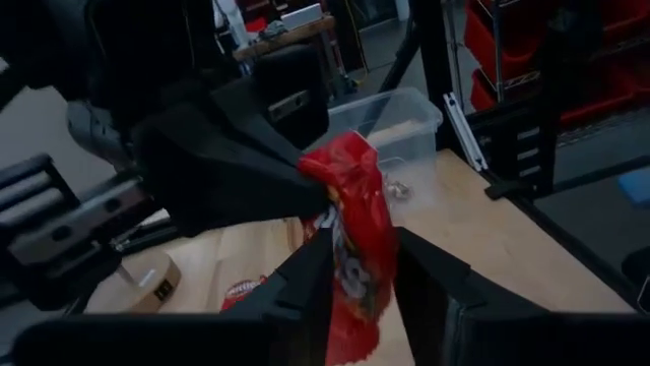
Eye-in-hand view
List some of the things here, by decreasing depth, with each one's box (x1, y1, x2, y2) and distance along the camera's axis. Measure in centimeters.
1. red storage bin: [471, 63, 635, 127]; 151.0 cm
2. metal wire shelf: [480, 35, 650, 93]; 140.7 cm
3. red storage bin: [464, 0, 545, 82]; 137.0 cm
4. clear plastic bin: [310, 87, 443, 219]; 60.8 cm
5. wooden workbench: [158, 150, 633, 365]; 42.7 cm

